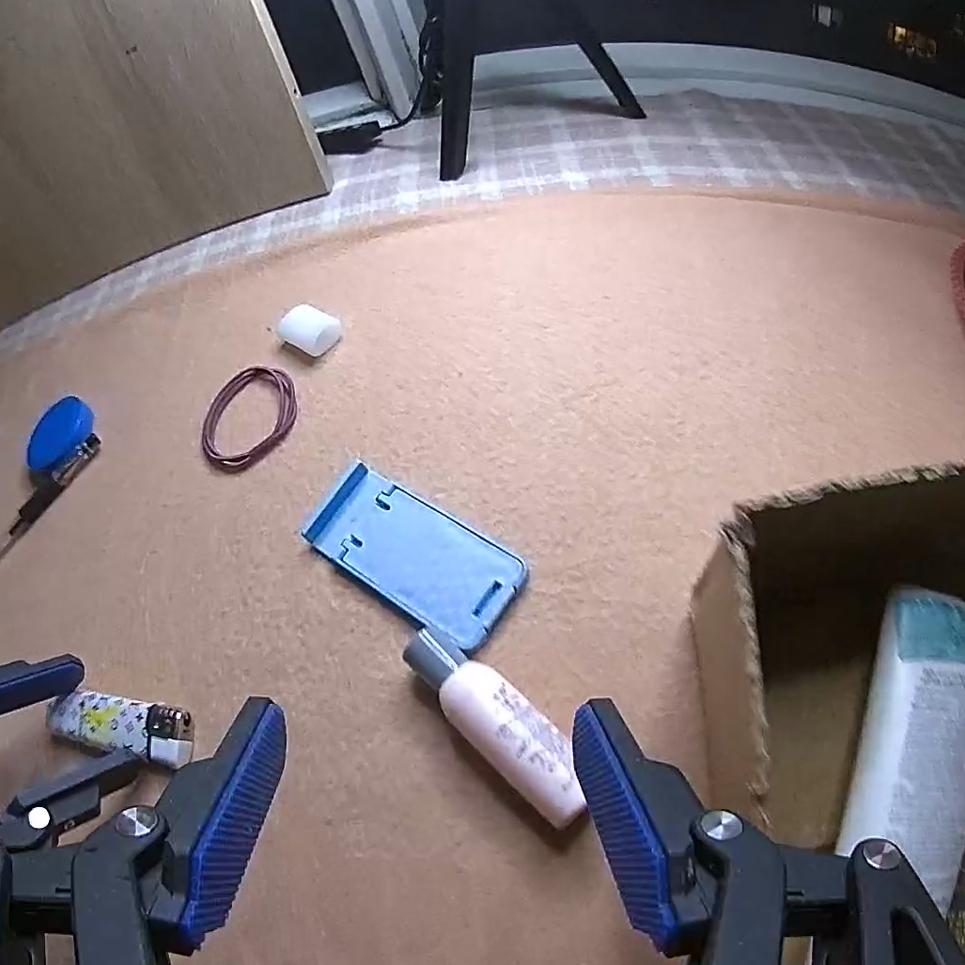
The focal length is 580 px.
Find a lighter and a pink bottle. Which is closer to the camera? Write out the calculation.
Lighter: at (113, 724), depth ~ 19.8 cm
Pink bottle: at (505, 738), depth ~ 15.4 cm
Compare the depths: 15.4 < 19.8
Closer to the camera: pink bottle
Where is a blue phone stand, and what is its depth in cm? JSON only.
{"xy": [413, 554], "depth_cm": 19.8}
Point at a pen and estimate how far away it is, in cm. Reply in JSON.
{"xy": [19, 531], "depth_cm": 27.0}
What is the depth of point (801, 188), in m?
0.23
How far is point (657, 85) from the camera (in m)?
0.29
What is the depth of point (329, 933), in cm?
16.1
